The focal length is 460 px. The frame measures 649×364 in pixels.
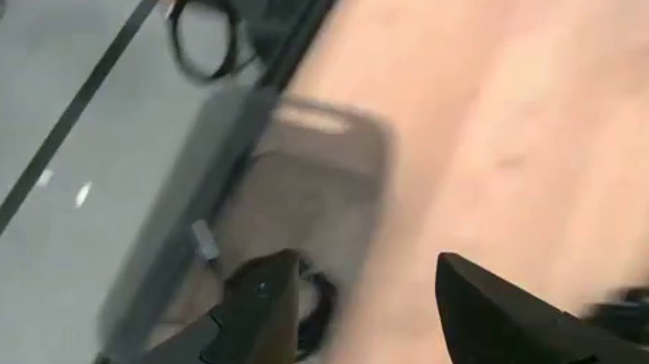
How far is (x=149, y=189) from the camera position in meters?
1.448

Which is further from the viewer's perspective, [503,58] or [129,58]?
[129,58]

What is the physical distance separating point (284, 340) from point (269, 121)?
0.885 feet

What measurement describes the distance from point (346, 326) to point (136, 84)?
4.982 ft

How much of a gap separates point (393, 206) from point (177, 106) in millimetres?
1335

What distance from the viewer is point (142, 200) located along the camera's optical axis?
143.8 centimetres

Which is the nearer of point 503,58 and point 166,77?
point 503,58

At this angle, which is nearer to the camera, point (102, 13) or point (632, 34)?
point (632, 34)

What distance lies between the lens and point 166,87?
158.0 cm

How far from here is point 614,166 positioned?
33.1cm

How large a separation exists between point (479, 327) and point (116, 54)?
1843 millimetres

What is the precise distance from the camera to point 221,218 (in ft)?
1.211

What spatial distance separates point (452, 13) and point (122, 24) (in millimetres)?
1638

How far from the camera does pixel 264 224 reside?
0.364 m

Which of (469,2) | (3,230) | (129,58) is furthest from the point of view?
(129,58)

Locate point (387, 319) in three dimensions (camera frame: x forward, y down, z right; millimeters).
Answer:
(320, 97, 44)

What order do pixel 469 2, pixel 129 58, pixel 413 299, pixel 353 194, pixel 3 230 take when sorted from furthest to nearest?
pixel 129 58
pixel 3 230
pixel 469 2
pixel 353 194
pixel 413 299

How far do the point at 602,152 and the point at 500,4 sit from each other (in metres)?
0.155

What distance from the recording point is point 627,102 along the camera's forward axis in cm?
34.6

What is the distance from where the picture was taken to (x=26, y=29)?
5.966ft

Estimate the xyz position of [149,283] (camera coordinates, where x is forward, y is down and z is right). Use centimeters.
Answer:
(30.7, 6.9, -11.9)

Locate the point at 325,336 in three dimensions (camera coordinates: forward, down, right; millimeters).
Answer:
(316, 108, 0)

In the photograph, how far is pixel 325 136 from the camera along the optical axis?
0.336 meters
